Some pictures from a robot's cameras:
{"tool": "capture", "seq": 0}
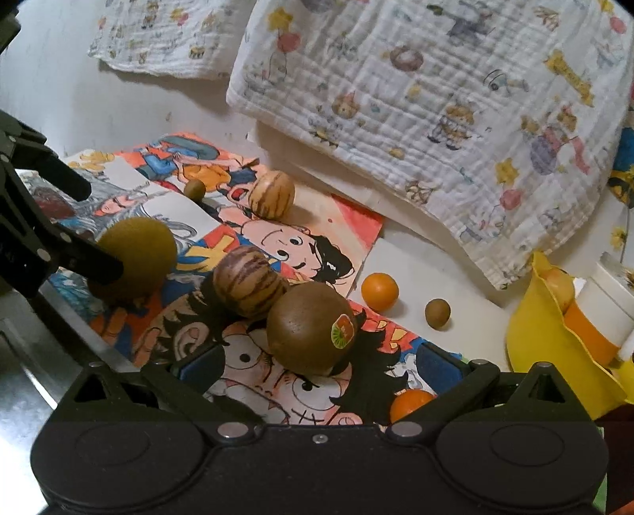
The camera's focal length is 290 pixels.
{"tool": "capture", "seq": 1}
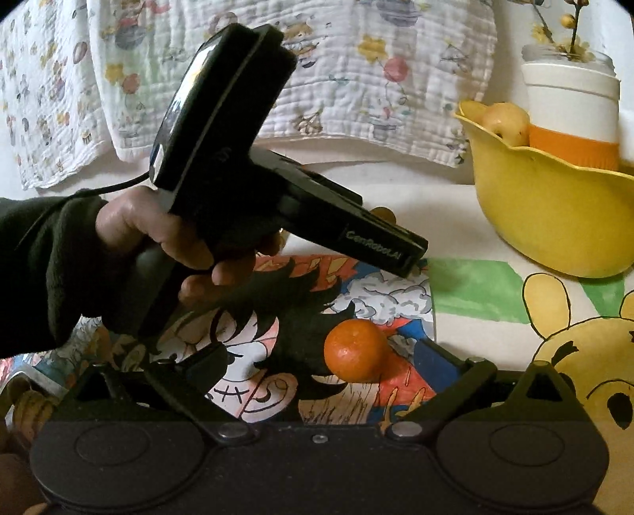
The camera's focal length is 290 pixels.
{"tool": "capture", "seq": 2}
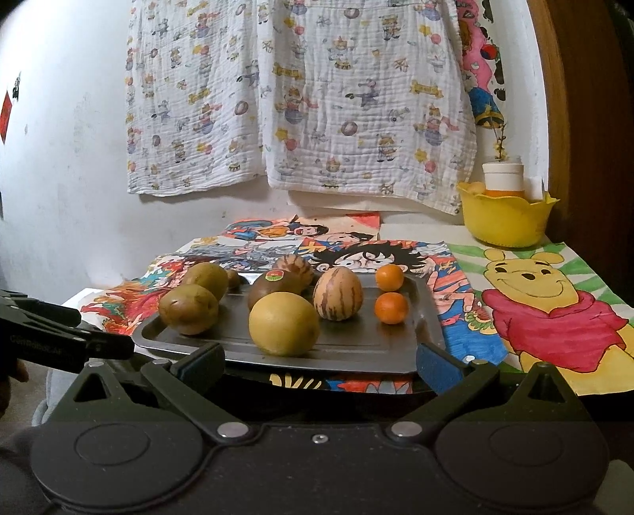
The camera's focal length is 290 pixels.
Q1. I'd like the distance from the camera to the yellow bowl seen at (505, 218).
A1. 427 mm

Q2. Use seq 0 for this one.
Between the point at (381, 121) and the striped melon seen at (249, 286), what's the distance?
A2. 239 mm

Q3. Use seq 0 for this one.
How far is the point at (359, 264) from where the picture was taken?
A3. 323 mm

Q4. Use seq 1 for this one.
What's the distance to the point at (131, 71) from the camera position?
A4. 239 mm

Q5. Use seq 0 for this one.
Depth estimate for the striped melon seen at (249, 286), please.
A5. 185 mm

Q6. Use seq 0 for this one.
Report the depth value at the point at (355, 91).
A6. 286 mm

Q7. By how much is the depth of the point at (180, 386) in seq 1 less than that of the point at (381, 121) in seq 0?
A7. 228 mm

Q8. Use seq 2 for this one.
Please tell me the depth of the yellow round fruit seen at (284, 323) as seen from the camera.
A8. 224 mm

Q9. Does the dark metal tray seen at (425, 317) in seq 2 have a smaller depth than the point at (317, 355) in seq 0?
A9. no

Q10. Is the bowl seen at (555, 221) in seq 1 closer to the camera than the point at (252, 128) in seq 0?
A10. yes

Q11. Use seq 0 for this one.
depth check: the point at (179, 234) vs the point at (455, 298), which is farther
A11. the point at (455, 298)

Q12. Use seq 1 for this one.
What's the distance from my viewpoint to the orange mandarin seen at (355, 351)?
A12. 140 mm

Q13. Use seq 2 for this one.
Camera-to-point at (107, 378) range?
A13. 64 mm

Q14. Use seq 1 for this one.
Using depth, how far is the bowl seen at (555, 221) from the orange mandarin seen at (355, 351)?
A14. 151 mm

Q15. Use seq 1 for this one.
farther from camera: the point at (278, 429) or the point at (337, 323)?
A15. the point at (337, 323)

